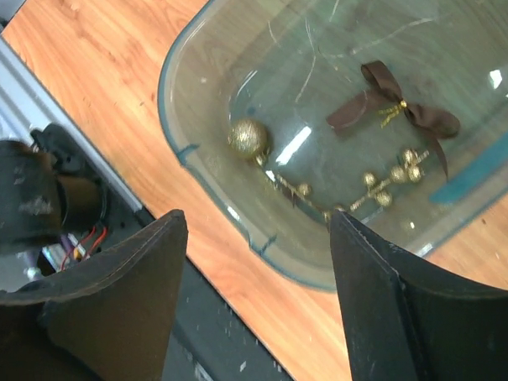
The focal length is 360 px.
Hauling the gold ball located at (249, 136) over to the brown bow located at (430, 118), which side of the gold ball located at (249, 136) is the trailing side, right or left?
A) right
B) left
B
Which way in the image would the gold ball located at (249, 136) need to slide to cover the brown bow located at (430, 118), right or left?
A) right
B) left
A
